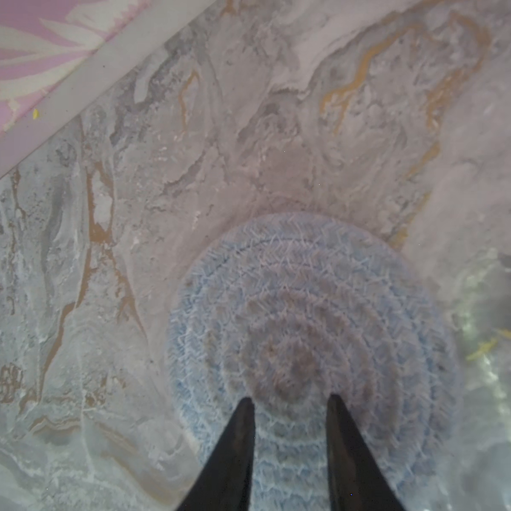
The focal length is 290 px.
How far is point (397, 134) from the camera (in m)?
0.094
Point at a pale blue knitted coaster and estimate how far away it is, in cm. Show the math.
Location: (305, 316)
Edge pixels: (167, 362), (456, 362)
Apparent size = 456 − 167 = 289 px
Actual size ≈ 10.9 cm
Distance from the camera = focal length × actual size ÷ apparent size = 290 × 10.9 ÷ 289 = 10.9 cm
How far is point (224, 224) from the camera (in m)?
0.112
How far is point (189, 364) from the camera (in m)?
0.118
